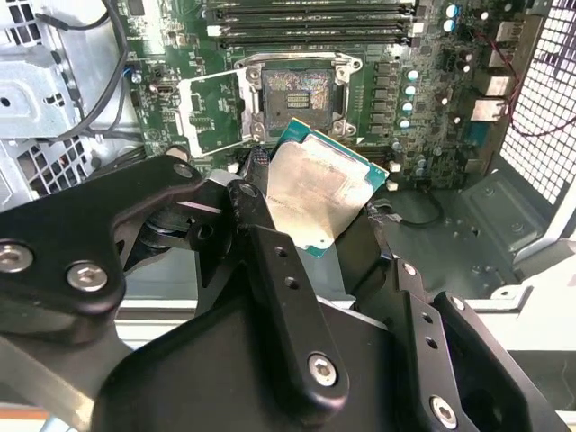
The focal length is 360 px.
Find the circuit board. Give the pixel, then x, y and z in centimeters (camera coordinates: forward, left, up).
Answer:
(432, 108), at (30.5, -12.5, 9.1)

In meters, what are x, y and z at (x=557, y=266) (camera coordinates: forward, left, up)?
(0.212, -0.163, -0.032)

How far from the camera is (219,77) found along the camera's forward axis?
29.4cm

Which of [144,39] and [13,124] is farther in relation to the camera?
[144,39]

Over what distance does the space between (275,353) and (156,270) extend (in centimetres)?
22.7

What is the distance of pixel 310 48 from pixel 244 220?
0.23 metres

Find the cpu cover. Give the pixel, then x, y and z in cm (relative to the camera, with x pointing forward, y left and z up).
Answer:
(209, 112), at (31.1, 6.7, 8.9)

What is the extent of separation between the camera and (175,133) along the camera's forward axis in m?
0.32

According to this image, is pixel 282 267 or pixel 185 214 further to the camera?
pixel 185 214

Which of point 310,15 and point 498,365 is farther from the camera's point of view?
point 310,15

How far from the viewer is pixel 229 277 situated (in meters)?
0.09

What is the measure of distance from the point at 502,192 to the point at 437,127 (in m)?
0.08

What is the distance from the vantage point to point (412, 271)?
0.12 m

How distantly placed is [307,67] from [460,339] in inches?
9.51

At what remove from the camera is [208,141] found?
0.33 m

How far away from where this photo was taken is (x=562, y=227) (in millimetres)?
212

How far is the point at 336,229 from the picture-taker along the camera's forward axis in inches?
5.85

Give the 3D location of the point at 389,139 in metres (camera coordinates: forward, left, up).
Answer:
(0.321, -0.093, 0.068)

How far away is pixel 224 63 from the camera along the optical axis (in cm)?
28.7
